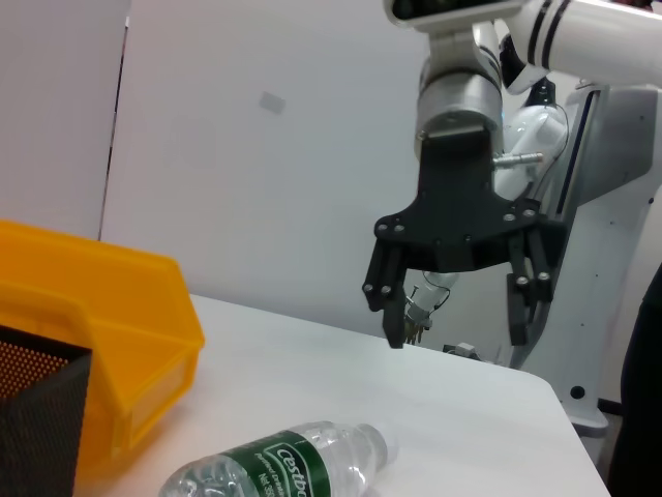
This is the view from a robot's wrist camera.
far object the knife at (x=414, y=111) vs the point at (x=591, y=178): No knife in this image
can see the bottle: Y
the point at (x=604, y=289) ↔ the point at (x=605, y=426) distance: 1.4ft
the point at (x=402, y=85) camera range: 2.6ft
